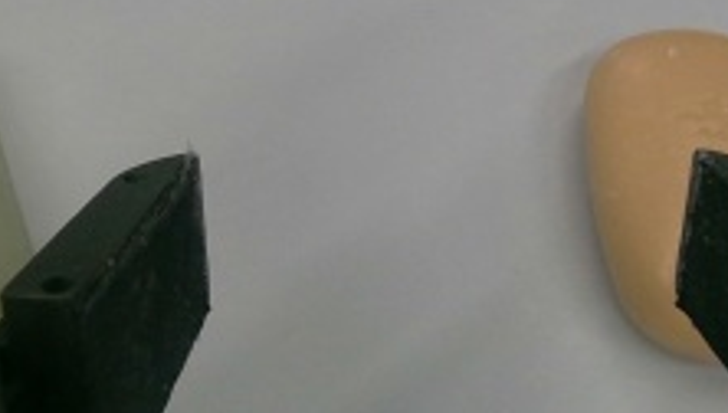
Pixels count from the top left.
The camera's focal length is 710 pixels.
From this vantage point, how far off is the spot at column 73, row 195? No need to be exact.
20 cm
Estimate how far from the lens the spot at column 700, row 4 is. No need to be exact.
22 cm
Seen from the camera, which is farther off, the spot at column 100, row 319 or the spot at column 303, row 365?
the spot at column 303, row 365
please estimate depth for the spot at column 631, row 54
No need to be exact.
19 cm
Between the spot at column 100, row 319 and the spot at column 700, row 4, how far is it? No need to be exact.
21 cm
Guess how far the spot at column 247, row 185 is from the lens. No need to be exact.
20 cm
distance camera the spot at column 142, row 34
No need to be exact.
23 cm
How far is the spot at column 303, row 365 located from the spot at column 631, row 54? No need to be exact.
12 cm
